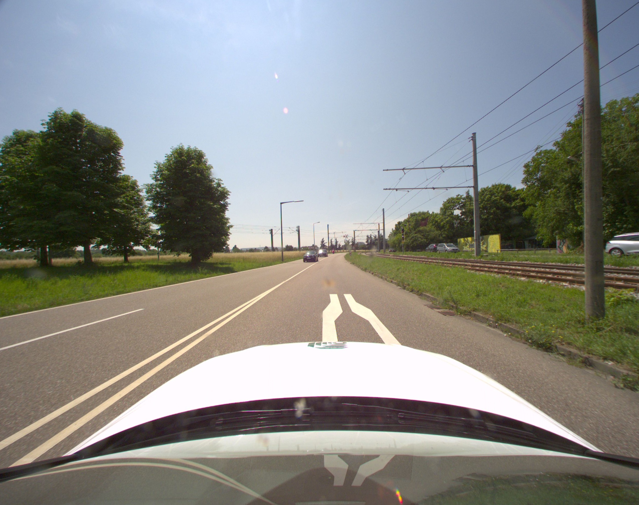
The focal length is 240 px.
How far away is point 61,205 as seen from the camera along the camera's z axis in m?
14.5

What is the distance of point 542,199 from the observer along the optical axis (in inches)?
940

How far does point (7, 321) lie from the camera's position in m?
5.75

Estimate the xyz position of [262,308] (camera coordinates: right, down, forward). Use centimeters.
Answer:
(-173, 160, 678)

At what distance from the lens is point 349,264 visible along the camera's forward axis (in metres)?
26.3

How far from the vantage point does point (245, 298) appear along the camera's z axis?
8117 mm

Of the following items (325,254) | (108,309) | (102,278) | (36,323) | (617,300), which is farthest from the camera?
(325,254)

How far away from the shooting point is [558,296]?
16.6 feet

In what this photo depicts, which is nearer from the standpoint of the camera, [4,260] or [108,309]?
[108,309]

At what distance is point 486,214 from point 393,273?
52218 millimetres

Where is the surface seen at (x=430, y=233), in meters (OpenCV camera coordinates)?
(25.96, -4.36, 58.54)

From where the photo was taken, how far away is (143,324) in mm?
5389

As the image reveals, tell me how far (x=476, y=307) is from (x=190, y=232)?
20.9 metres

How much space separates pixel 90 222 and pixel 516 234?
6735cm

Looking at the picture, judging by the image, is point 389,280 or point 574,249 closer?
point 389,280

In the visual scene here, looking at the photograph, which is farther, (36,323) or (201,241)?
(201,241)

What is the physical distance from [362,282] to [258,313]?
6.61 meters

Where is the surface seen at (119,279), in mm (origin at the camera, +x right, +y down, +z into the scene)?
(-11184, 1505, 13104)

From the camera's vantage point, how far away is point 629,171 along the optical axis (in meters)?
16.4

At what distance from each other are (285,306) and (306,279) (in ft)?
22.3

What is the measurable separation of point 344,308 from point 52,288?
12976mm

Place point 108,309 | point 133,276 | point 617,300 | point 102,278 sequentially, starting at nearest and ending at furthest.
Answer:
point 617,300 < point 108,309 < point 102,278 < point 133,276

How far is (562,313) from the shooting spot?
14.3ft
